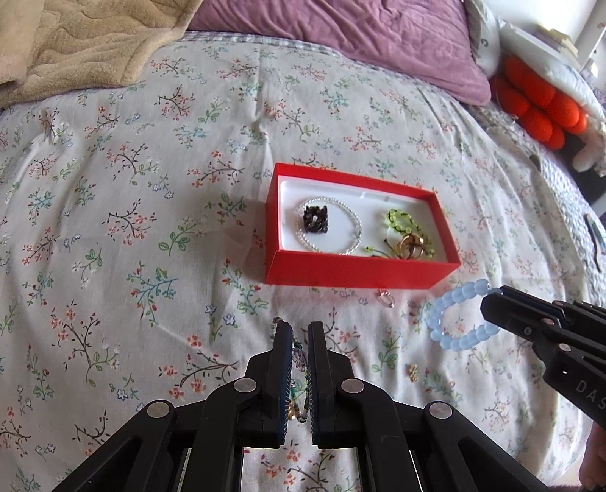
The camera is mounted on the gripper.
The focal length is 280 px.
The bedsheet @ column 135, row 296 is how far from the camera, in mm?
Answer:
200
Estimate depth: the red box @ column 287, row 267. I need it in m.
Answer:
0.219
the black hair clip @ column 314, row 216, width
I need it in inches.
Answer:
0.8
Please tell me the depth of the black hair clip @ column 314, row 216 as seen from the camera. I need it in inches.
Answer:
9.3
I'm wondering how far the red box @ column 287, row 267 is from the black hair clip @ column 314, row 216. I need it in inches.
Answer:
2.0
